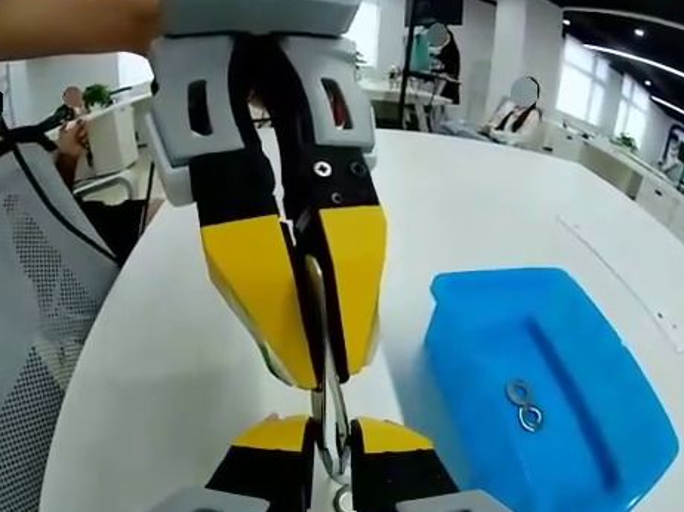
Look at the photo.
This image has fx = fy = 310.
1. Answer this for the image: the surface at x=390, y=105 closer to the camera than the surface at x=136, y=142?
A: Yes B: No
A
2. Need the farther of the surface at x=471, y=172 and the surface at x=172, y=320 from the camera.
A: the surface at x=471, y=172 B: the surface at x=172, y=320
A
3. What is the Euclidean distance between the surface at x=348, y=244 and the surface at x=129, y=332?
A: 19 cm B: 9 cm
A
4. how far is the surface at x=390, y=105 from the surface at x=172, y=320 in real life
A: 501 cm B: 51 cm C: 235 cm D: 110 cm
C
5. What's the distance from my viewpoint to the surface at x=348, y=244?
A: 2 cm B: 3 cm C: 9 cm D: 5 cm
C
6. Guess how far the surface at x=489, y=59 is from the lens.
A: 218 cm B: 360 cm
B
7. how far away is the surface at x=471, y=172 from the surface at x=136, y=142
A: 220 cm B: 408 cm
B
